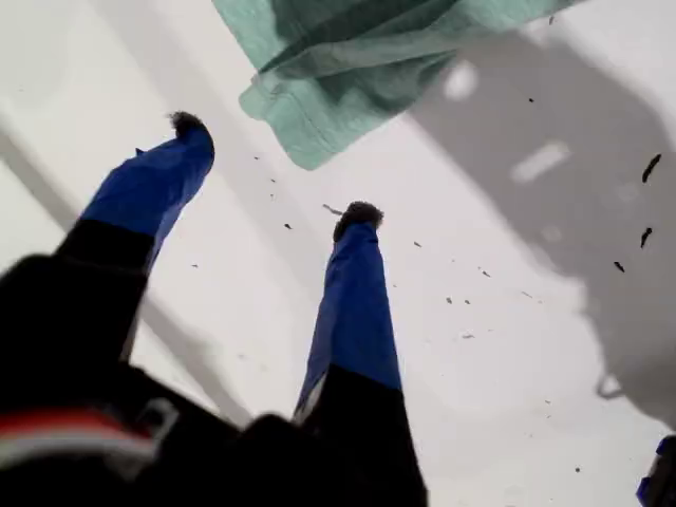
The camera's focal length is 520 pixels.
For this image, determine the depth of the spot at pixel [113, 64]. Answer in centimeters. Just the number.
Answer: 25.4
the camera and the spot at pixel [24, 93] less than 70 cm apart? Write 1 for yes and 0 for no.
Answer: 1
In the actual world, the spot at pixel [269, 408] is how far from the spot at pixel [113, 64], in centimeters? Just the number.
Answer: 25.6
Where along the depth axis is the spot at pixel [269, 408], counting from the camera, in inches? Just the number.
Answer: 15.4
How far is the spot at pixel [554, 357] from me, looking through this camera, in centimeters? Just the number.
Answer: 26.0
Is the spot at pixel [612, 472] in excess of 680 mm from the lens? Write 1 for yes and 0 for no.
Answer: 0
